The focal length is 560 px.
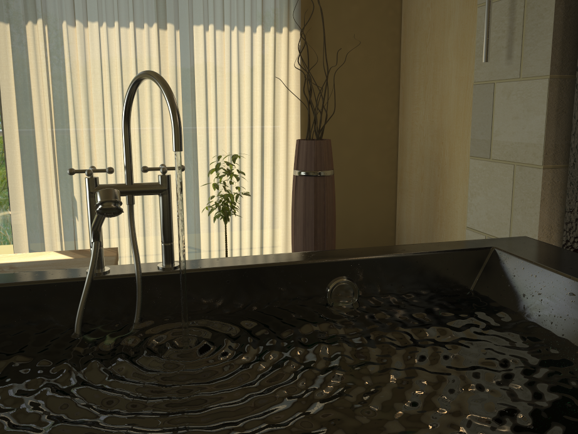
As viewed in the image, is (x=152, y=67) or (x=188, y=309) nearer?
(x=188, y=309)

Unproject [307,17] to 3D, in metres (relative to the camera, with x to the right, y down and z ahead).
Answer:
(0.12, -1.26, 3.49)

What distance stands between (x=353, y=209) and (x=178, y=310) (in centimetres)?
258

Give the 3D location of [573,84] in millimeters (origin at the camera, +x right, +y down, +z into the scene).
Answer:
(984, -457, 1917)

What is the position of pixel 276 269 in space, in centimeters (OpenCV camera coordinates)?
(-3, 13, 139)

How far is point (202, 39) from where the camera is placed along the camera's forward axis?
3.33 metres

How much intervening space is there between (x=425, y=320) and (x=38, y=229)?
8.80 feet

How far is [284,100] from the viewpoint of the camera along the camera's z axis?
3.52 metres

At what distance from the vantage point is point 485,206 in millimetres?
2292

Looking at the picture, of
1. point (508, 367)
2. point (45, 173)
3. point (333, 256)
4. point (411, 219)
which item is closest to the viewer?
point (508, 367)

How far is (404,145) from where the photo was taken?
146 inches

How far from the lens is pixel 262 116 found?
3489 mm

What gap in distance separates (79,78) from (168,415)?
273 centimetres

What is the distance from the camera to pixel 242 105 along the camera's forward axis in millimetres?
3440

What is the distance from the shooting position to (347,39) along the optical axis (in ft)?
11.7

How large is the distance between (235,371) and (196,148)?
2.51 m

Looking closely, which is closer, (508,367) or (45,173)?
(508,367)

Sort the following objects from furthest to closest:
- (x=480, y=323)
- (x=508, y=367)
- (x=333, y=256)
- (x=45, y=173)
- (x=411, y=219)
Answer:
(x=411, y=219) > (x=45, y=173) > (x=333, y=256) > (x=480, y=323) > (x=508, y=367)

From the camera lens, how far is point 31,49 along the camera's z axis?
3.11 m

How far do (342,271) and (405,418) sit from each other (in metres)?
0.57

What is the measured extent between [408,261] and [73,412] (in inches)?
35.2

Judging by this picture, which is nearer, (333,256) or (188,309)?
(188,309)

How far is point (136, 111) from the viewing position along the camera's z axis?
3317mm
